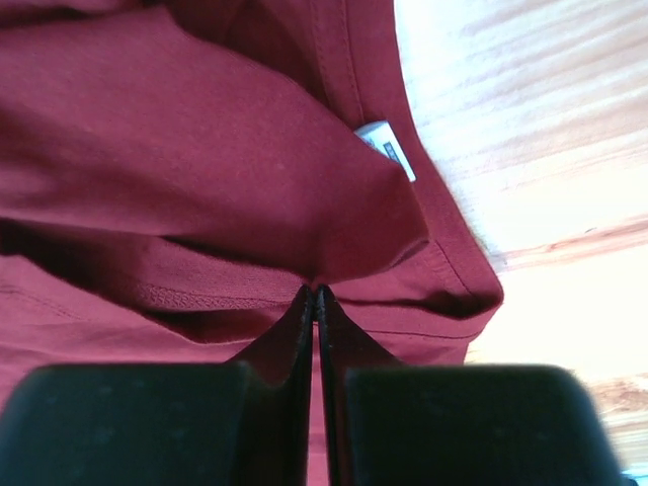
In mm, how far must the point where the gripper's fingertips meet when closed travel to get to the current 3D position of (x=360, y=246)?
25

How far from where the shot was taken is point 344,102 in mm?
129

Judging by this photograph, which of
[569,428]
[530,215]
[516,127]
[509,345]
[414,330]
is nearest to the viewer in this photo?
[569,428]

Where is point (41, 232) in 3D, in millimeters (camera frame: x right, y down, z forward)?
(-117, -4, 162)

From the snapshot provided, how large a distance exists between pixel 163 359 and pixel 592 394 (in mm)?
256

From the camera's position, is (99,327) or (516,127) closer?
(516,127)

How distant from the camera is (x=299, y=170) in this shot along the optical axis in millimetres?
142

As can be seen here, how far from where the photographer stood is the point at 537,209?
0.158m

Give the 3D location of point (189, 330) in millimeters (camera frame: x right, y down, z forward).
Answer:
(-63, 44, 191)

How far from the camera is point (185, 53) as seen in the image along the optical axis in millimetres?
116

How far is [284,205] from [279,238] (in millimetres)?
16

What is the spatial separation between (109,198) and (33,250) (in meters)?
0.051

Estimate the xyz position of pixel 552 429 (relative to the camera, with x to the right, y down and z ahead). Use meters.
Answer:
(0.018, 0.015, 0.031)

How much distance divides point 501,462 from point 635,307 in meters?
0.217

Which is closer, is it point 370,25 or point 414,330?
point 370,25

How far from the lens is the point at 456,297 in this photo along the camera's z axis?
0.587 ft

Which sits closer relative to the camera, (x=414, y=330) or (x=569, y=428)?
(x=569, y=428)

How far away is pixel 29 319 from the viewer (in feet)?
0.617

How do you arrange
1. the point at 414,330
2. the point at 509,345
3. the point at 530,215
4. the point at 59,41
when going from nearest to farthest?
the point at 59,41, the point at 530,215, the point at 414,330, the point at 509,345

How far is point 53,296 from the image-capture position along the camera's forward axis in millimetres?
176

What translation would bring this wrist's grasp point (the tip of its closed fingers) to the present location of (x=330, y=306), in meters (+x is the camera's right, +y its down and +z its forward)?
(0.004, -0.001, -0.031)

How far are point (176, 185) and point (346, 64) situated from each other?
2.99 inches

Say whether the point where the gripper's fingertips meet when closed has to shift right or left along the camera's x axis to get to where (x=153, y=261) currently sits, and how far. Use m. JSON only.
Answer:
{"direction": "left", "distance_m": 0.070}

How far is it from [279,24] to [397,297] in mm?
123

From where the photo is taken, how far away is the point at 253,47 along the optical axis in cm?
11.9

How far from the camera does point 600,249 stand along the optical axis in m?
0.170

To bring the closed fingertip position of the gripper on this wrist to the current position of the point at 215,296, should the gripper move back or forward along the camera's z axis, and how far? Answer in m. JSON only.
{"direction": "forward", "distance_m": 0.028}
